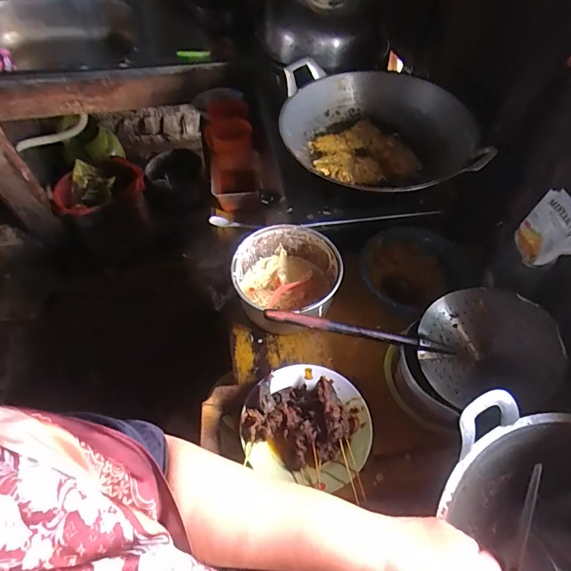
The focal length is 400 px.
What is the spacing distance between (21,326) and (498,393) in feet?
6.271

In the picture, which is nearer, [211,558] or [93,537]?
[93,537]

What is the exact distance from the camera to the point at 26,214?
5.260ft

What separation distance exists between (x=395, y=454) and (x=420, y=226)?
0.484m

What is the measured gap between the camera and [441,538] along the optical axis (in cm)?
34.2

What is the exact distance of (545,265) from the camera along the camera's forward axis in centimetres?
66.0

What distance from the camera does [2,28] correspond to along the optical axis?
1261 mm

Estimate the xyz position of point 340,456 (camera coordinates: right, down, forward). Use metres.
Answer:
(0.086, 0.268, 0.633)

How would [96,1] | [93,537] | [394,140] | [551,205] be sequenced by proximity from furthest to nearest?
[96,1] → [394,140] → [551,205] → [93,537]

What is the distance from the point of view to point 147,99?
1.358 metres

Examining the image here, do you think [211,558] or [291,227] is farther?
[291,227]

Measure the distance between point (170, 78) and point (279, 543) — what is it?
1.325 metres

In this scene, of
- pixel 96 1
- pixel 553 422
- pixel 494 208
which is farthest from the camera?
pixel 96 1

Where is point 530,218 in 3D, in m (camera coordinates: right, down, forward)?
(0.424, -0.116, 0.702)

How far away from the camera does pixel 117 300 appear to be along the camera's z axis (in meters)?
1.848

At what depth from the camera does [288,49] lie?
40.30 inches

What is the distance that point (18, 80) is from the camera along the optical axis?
1.114 metres

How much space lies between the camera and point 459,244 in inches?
34.73

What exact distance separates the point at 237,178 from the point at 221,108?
19.4cm

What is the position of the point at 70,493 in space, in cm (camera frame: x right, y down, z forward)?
(-11.9, 11.5, 22.5)

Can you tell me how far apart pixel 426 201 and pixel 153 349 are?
1.530 m

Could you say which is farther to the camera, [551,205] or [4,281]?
[4,281]

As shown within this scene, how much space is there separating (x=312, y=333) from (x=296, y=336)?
0.110ft
